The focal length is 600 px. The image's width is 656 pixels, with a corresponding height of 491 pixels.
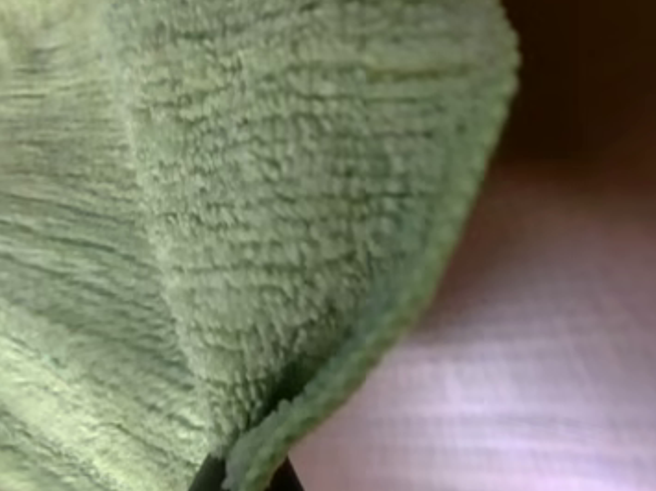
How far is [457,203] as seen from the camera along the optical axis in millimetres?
130

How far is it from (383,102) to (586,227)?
0.048 metres

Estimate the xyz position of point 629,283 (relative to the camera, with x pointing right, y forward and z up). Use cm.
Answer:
(5.8, 12.7, -0.8)

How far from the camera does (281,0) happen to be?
0.134m

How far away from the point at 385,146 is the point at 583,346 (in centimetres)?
5.9

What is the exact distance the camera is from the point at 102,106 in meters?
0.167

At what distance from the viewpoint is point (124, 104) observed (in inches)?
6.34

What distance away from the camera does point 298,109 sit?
0.437ft

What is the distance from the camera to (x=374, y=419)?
0.528ft

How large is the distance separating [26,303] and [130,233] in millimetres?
50

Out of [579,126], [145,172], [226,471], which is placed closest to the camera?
[226,471]

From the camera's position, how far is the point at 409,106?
12.8cm

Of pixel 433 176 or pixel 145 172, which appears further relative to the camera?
pixel 145 172

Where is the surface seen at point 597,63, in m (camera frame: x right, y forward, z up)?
(0.049, 0.120, 0.033)

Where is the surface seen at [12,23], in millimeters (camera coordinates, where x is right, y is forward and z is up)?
(-99, 179, 70)

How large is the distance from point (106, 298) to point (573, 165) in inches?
5.02

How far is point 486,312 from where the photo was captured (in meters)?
0.140

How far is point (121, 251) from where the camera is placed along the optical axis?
0.171 metres

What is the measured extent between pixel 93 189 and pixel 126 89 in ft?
0.113

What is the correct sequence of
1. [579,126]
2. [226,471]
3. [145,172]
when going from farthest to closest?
[145,172], [579,126], [226,471]

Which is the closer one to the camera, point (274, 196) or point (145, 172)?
point (274, 196)
